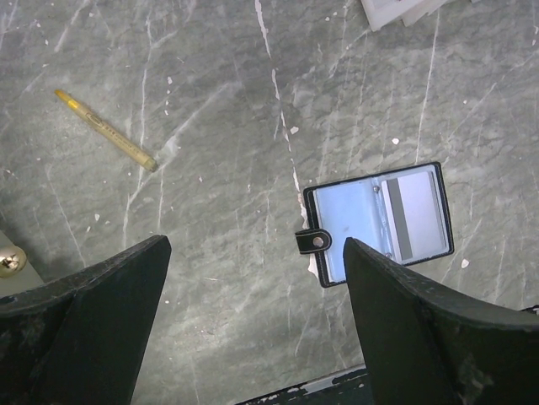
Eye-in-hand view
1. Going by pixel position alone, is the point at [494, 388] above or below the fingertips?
below
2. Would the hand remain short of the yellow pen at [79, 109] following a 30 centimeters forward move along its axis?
no
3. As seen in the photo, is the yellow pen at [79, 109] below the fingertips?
no
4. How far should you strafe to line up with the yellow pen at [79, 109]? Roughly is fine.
left 17 centimeters
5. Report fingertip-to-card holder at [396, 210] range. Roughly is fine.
24 centimeters
